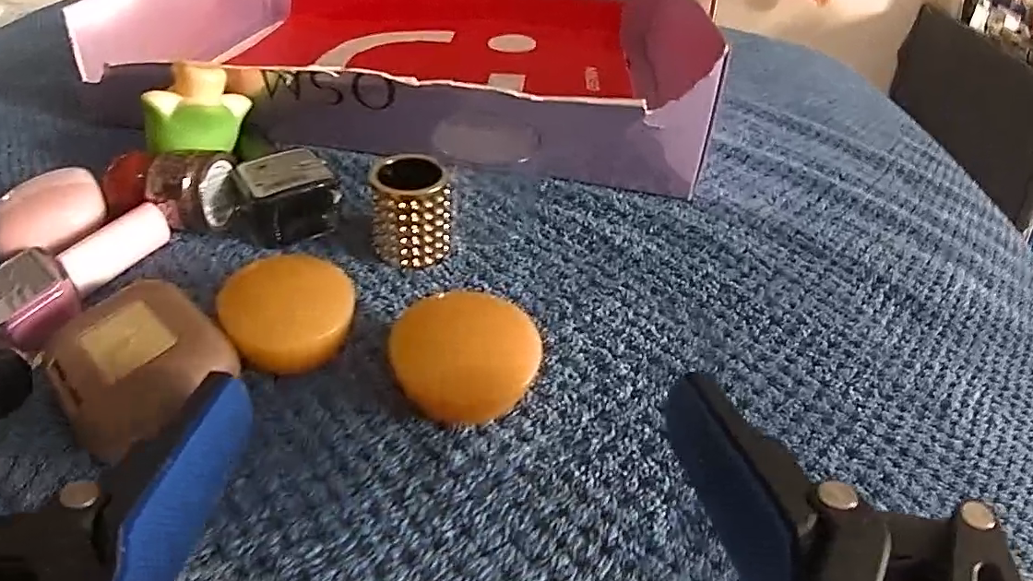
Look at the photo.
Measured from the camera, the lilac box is 20.6cm away.
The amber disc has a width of 3.8cm.
